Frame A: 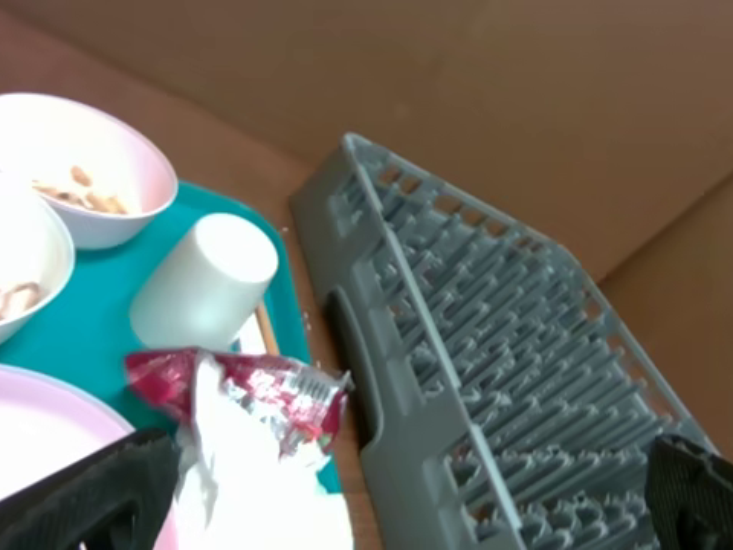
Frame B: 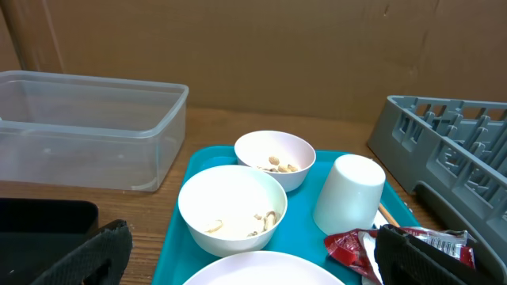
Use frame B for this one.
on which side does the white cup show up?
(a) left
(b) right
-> b
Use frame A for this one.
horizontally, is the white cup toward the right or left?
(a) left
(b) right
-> a
